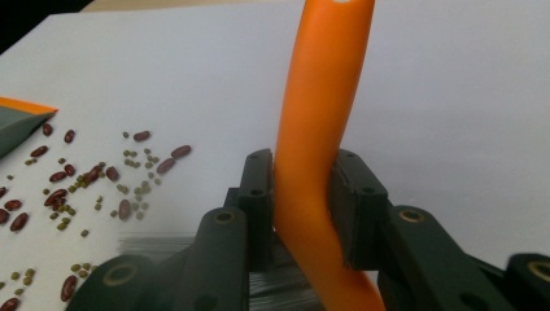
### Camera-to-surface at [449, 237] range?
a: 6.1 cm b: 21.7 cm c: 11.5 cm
a

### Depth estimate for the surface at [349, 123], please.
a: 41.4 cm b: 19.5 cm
b

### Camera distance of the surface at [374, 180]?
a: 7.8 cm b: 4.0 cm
a

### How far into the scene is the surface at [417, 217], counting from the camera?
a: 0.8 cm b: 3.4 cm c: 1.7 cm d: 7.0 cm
d

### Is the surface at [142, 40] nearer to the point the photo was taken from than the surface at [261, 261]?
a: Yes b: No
b

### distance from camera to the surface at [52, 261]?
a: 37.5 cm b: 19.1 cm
b

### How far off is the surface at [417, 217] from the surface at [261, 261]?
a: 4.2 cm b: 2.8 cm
a

